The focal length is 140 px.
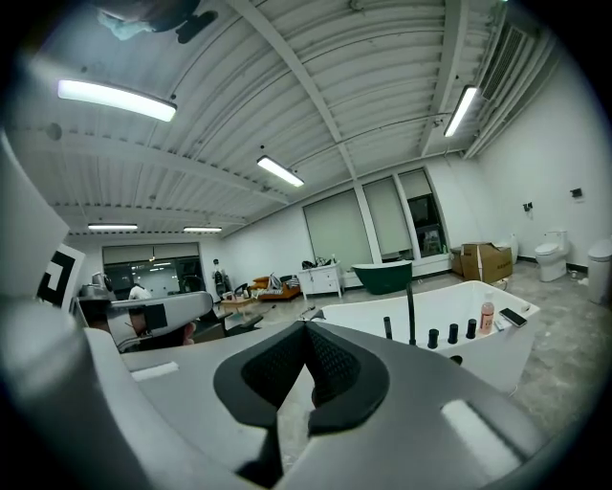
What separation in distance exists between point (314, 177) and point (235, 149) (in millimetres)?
1807

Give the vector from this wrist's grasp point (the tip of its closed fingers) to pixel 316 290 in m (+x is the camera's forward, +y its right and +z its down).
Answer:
(3.165, 0.245, 0.979)

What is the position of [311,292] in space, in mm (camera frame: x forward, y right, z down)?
(3343, 107, 1101)

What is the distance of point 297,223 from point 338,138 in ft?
8.225

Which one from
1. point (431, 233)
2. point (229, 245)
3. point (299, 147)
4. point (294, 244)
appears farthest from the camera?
point (229, 245)

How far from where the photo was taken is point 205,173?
5.687ft

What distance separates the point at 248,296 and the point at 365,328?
2.570 m

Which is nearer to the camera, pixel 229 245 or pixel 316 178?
pixel 316 178

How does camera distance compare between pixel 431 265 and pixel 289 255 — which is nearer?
pixel 431 265

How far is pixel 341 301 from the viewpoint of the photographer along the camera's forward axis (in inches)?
107.93

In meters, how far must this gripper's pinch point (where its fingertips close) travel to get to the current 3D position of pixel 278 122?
2.130

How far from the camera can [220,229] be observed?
12.930ft

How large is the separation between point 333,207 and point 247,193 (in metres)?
2.120

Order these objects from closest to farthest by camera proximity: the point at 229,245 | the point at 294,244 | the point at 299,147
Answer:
the point at 299,147 → the point at 294,244 → the point at 229,245

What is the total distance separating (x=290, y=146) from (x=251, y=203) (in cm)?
208.1

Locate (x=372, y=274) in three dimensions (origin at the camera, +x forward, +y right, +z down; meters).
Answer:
(2.525, 1.225, 0.521)

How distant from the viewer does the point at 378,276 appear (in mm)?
2478

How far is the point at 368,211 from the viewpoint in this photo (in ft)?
10.222

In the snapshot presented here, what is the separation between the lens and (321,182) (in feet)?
11.020

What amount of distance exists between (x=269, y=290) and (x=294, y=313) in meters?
1.314

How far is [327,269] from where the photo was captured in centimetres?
310.3

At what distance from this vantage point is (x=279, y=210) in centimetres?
423.1

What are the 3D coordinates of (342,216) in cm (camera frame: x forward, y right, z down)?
(348.0, 89.6, -73.5)

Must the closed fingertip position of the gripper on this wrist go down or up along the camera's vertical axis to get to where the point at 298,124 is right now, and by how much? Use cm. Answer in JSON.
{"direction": "up", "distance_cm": 165.5}

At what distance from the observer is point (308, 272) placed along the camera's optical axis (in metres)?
3.307

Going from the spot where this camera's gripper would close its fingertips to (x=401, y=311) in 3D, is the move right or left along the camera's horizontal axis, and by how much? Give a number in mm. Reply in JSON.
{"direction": "right", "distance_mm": 735}

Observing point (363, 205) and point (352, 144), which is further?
point (363, 205)
